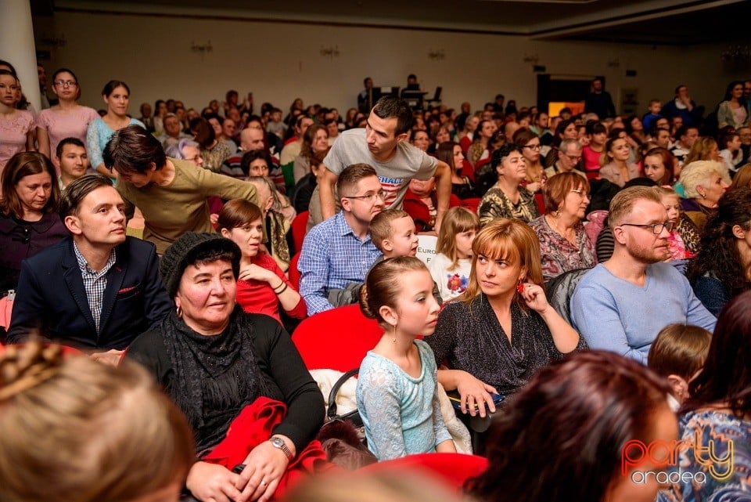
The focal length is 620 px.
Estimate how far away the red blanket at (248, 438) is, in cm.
172.5
